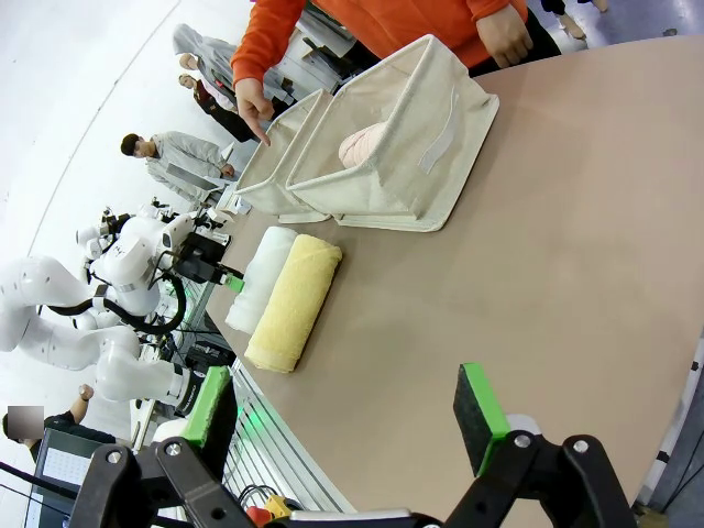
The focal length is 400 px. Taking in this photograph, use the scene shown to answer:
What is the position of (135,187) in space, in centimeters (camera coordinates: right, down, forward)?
(-279.7, -108.8, 456.2)

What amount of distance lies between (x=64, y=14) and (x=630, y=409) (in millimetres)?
6328

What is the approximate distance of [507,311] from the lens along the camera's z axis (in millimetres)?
347

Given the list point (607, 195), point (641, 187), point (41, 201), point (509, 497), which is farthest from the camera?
point (41, 201)

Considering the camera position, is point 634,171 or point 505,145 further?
point 505,145

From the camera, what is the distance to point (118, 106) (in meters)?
4.310

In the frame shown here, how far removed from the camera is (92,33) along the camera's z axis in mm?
3836

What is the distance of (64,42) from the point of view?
363.9 cm

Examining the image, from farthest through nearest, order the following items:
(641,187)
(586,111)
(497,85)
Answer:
(497,85)
(586,111)
(641,187)

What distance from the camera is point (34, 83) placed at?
11.636ft

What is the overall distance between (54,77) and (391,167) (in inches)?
221.87

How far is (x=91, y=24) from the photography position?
12.440ft

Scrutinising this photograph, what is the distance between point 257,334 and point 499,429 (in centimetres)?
51.6

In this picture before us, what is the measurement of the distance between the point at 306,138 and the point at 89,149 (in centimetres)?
498.5

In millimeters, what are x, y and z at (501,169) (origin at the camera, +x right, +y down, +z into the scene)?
(170, -117, 429)

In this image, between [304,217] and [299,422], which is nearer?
[299,422]

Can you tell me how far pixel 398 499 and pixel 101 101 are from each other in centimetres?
560.8

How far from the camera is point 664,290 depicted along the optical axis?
23.3 cm

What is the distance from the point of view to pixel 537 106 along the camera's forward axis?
16.63 inches

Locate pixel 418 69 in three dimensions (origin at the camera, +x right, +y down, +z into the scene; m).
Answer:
(0.074, -0.228, 0.409)

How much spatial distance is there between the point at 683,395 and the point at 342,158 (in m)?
0.566

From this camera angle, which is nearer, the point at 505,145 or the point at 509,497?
the point at 509,497

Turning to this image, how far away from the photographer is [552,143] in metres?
0.381
